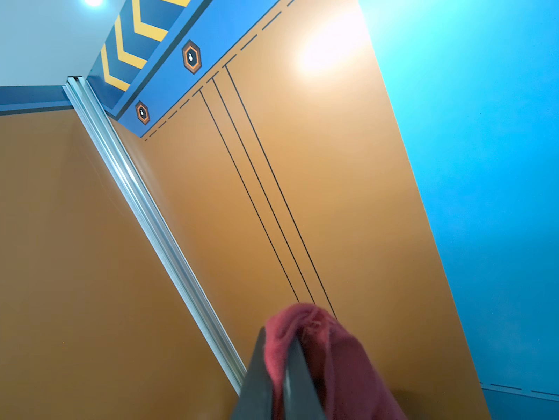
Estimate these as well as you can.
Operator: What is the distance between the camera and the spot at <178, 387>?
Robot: 63.8 cm
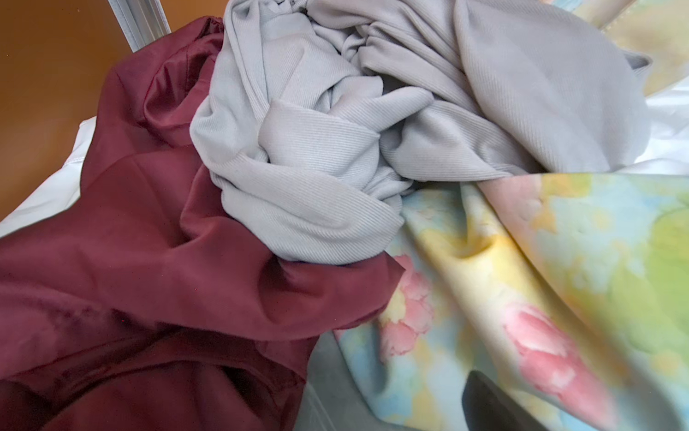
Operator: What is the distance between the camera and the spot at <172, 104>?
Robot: 22.5 cm
